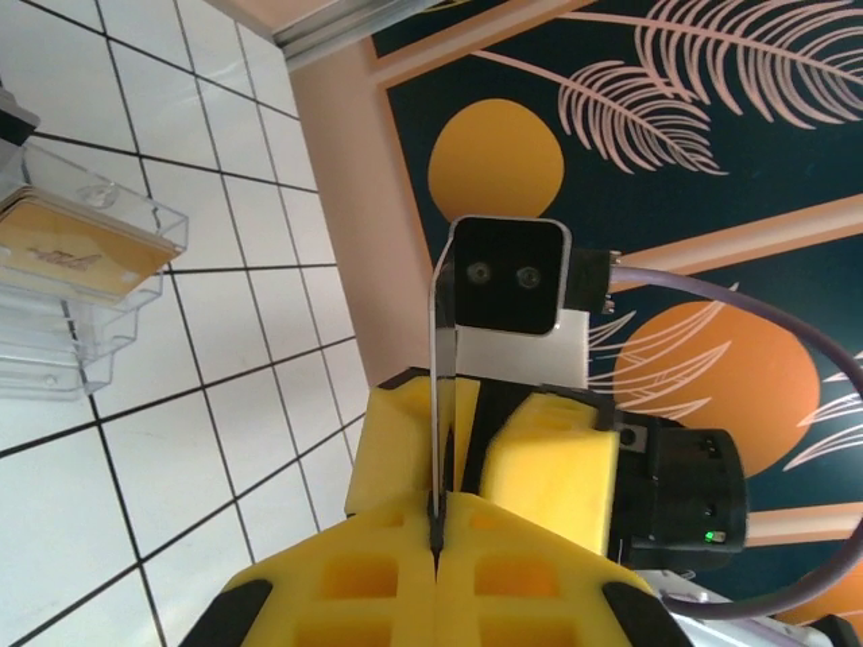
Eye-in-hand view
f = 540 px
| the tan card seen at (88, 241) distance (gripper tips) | 0.271 meters |
